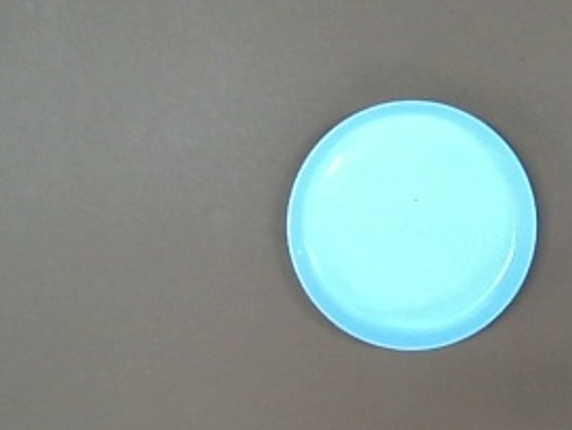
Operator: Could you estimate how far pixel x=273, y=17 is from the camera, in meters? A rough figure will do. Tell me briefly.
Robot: Pixel x=273, y=17 has a depth from the camera of 0.63 m.
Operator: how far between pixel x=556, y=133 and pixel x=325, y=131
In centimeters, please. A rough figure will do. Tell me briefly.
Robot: The segment joining pixel x=556, y=133 and pixel x=325, y=131 has a length of 17 cm.
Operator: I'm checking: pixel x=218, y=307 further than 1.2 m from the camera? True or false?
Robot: false
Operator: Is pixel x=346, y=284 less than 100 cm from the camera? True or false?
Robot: true
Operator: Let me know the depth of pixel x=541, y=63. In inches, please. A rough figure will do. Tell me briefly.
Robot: From where the picture was taken, pixel x=541, y=63 is about 24 in away.
